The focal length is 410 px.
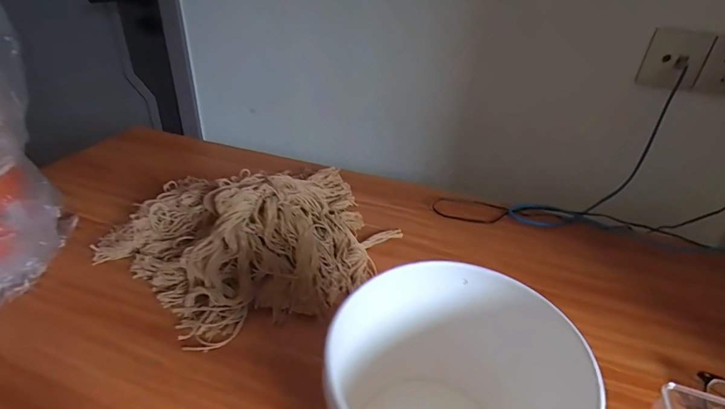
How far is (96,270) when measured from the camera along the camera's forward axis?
51.1cm

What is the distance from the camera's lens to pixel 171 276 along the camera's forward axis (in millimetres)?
487

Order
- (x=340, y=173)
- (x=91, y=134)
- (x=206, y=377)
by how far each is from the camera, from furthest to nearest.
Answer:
(x=91, y=134) → (x=340, y=173) → (x=206, y=377)

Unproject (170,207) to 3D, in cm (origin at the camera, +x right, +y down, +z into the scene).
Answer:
(-26.0, 0.4, 55.3)

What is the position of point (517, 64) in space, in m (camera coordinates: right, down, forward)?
(0.302, -0.272, 0.796)

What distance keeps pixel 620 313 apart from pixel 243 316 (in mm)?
442

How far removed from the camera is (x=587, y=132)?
83.4 cm

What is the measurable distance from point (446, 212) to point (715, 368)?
369 millimetres

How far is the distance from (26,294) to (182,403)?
254 millimetres

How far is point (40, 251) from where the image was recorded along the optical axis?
0.48 meters

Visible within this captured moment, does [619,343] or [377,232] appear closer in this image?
[619,343]

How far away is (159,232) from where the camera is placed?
546mm

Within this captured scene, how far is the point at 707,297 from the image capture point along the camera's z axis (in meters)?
0.52

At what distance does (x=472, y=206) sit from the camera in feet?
2.22

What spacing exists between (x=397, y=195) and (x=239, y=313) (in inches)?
13.64

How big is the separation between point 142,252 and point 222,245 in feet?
0.40

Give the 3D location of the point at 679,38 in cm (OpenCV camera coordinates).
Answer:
(52.0, -27.2, 67.0)

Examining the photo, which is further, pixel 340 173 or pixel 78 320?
pixel 340 173

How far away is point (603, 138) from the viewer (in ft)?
2.71

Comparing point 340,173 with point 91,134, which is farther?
point 91,134

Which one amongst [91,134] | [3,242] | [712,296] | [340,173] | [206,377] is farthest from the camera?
[91,134]

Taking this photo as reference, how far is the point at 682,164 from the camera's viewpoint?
0.74 meters

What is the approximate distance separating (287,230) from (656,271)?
1.632 feet
